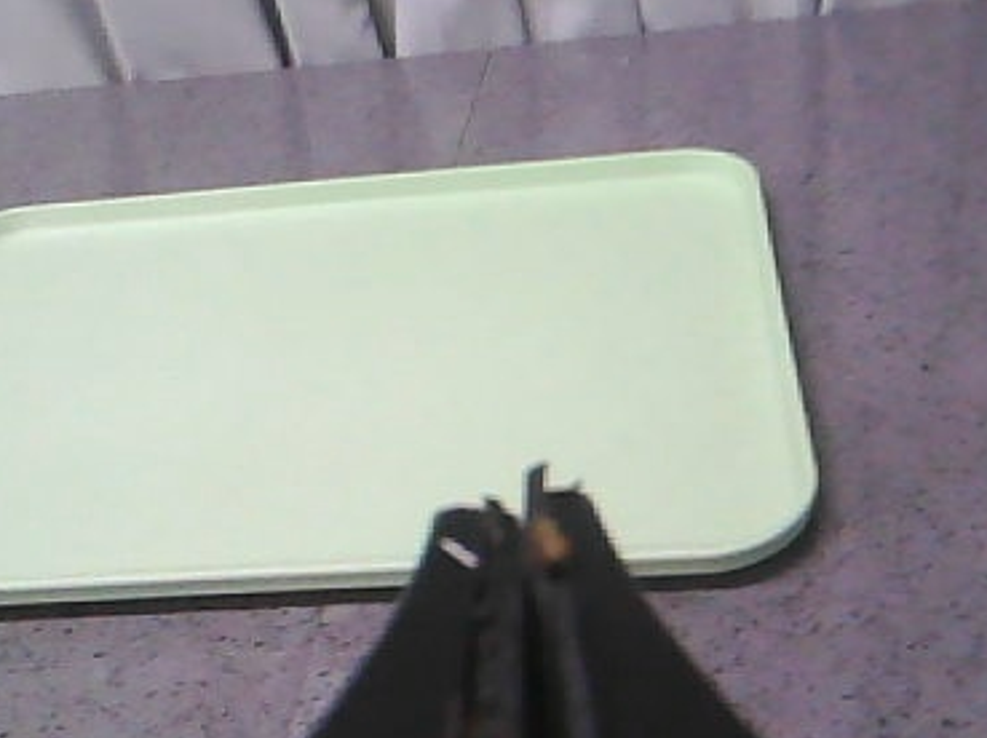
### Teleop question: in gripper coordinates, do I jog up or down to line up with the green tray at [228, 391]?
down

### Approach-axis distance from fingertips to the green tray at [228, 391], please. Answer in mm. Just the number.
334

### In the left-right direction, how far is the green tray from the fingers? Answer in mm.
102 to the left

